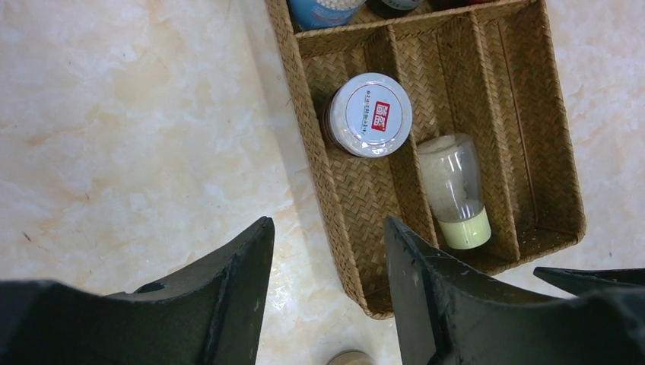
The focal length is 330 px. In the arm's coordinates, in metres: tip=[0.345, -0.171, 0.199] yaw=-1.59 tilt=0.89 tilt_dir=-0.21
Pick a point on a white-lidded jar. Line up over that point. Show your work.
White-lidded jar: at (366, 123)
Where the gripper would land: (284, 202)
Offset right in the picture ≈ 0.048 m
Offset up in the picture ≈ 0.062 m
Picture right, in the arm's axes = (cos(yaw), sin(yaw)) = (cos(-1.59), sin(-1.59)) = (-0.019, -1.000)
Picture up, in the arm's axes = (-sin(yaw), cos(yaw)) = (1.000, -0.019)
Move = offset right * picture right + offset up * picture up = 0.048 * (-0.019, -1.000) + 0.062 * (1.000, -0.019) = (0.061, -0.049) m
New position = tip + move = (0.345, -0.171) + (0.061, -0.049) = (0.406, -0.220) m
Distance to move = sqrt(0.061^2 + (-0.049)^2) = 0.078 m
Lined up already (within 0.02 m)? 0.078 >= 0.02, so no
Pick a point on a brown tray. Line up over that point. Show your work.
Brown tray: at (466, 56)
Where the gripper would land: (284, 202)
Offset right in the picture ≈ 0.169 m
Offset up in the picture ≈ 0.142 m
Picture right, in the arm's axes = (cos(yaw), sin(yaw)) = (cos(-1.59), sin(-1.59)) = (-0.019, -1.000)
Picture up, in the arm's axes = (-sin(yaw), cos(yaw)) = (1.000, -0.019)
Move = offset right * picture right + offset up * picture up = 0.169 * (-0.019, -1.000) + 0.142 * (1.000, -0.019) = (0.139, -0.172) m
New position = tip + move = (0.345, -0.171) + (0.139, -0.172) = (0.484, -0.343) m
Distance to move = sqrt(0.139^2 + (-0.172)^2) = 0.221 m
Lined up already (within 0.02 m)? 0.221 >= 0.02, so no
